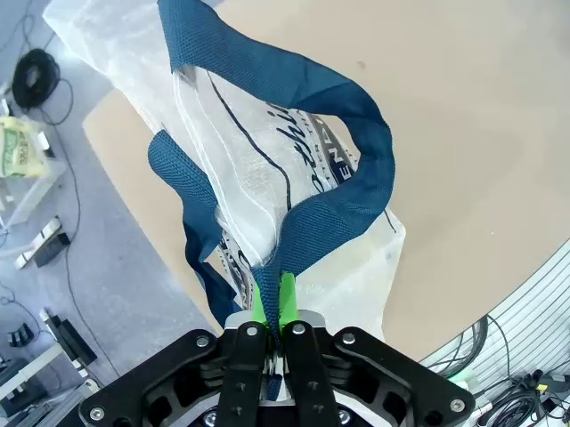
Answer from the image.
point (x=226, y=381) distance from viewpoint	85 mm
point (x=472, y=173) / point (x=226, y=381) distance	419 mm
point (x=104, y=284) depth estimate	1449 mm
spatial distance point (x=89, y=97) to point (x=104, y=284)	935 mm
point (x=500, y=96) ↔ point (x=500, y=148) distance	76 mm
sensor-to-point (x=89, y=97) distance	1277 mm
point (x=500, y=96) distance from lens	362 mm
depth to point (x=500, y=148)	375 mm
